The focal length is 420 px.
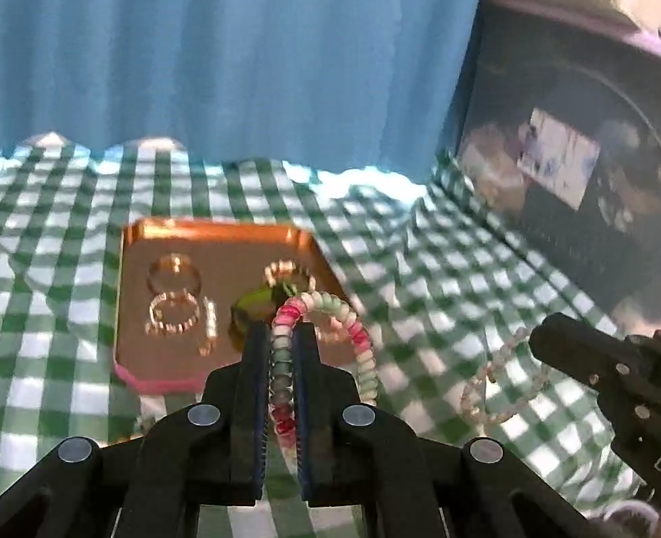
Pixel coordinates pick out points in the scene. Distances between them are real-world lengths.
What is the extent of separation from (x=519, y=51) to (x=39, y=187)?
0.829 metres

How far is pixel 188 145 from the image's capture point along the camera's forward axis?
0.667 meters

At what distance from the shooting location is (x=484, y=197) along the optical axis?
772mm

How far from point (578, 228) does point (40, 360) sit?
0.715 metres

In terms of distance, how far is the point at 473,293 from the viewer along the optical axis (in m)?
0.576

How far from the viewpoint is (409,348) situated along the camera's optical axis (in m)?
0.452

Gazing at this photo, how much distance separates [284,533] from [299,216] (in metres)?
0.456

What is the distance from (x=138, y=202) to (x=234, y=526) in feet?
1.460

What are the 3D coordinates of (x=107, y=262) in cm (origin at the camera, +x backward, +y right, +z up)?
(-42.2, -25.1, 0.3)

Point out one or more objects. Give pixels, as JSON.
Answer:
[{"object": "pink-green bracelet", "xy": [361, 341]}]

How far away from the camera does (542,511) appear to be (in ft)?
0.174

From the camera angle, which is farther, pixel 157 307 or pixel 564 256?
pixel 564 256

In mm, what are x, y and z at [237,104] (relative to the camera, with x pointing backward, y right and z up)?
(-606, -143, 258)

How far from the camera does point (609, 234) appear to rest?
0.517 m

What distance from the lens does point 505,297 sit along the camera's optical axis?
587mm

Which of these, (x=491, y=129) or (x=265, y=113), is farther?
(x=491, y=129)

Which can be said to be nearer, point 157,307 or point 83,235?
point 157,307

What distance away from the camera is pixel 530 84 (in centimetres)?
61.2
